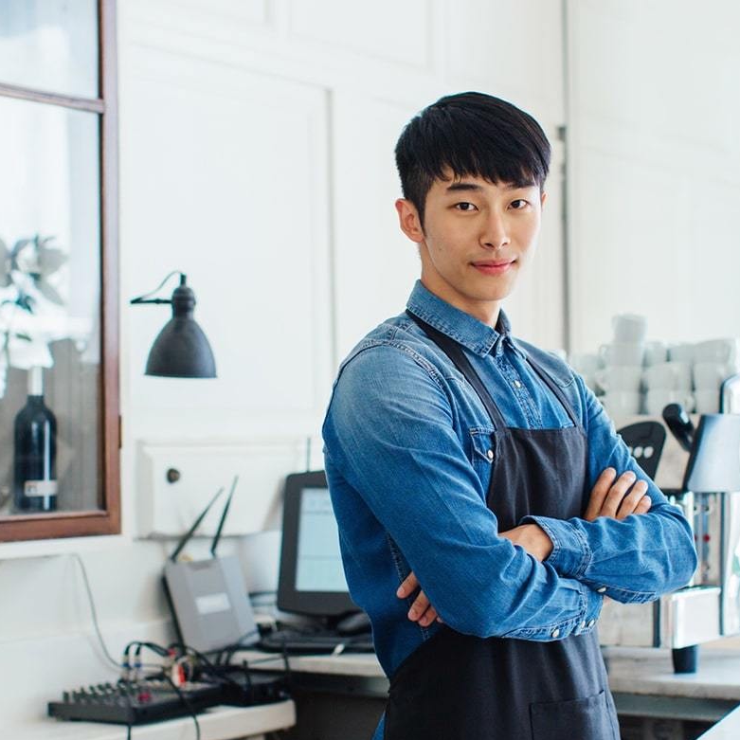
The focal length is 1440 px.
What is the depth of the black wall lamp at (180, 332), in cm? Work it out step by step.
Edge pixels: (173, 271), (197, 379)
Physical size ≈ 22.5 cm
Apparent size = sqrt((197 - 173)^2 + (379 - 271)^2) = 111 px
Depth = focal length * physical size / apparent size = 1440 * 22.5 / 111 = 291.9 cm
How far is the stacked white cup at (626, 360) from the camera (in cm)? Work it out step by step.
Edge pixels: (626, 313), (619, 420)
Physical size ≈ 22.2 cm
Apparent size = sqrt((626 - 619)^2 + (420 - 313)^2) = 107 px
Depth = focal length * physical size / apparent size = 1440 * 22.2 / 107 = 298.8 cm
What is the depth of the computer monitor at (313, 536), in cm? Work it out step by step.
Edge pixels: (289, 474), (325, 620)
Physical size ≈ 34.5 cm
Apparent size = sqrt((325 - 289)^2 + (620 - 474)^2) = 150 px
Depth = focal length * physical size / apparent size = 1440 * 34.5 / 150 = 331.2 cm
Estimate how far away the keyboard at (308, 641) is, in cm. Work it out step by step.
Edge pixels: (258, 642), (372, 641)
Physical size ≈ 24.4 cm
Apparent size = sqrt((372 - 258)^2 + (642 - 641)^2) = 114 px
Depth = focal length * physical size / apparent size = 1440 * 24.4 / 114 = 308.2 cm
